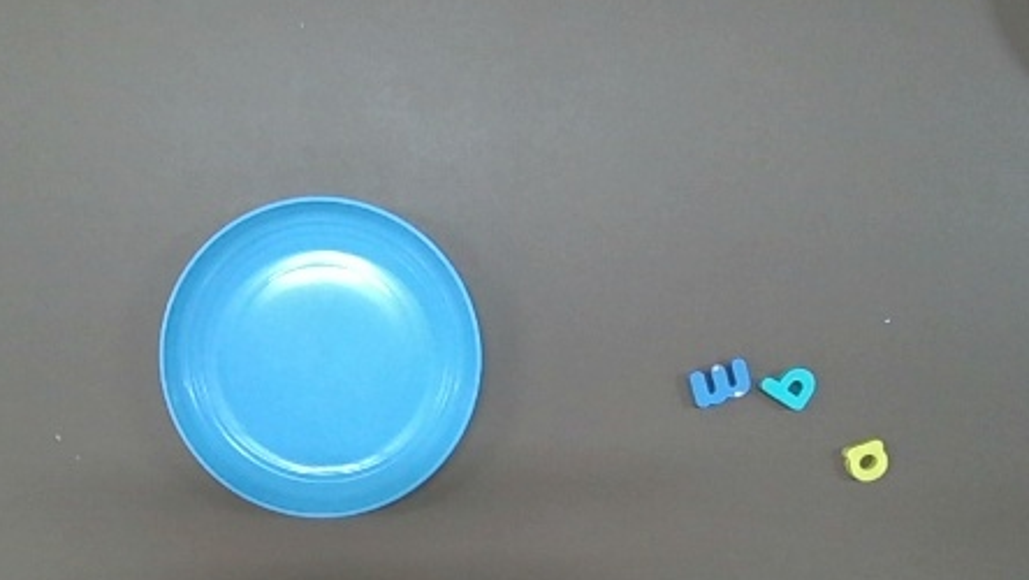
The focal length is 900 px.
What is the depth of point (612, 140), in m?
0.557
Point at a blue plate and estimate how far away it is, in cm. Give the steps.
Position in the image: (320, 356)
Opposite edges: (161, 357), (480, 357)
Size in the image = 480 - 161 = 319 px
Physical size ~ 19.7 cm
Depth = focal length * physical size / size in the image = 900 * 19.7 / 319 = 55.6 cm
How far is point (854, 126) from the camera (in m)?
0.555
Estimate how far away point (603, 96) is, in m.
0.554
